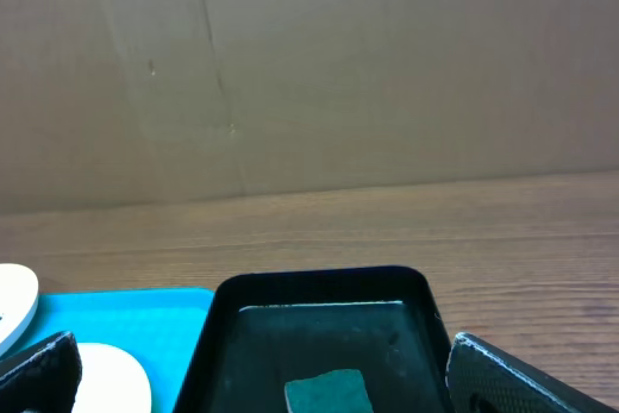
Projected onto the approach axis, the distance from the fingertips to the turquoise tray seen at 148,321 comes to 23.8 centimeters.
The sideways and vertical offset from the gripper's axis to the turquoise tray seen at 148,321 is 11.7 centimeters left and 19.3 centimeters down.
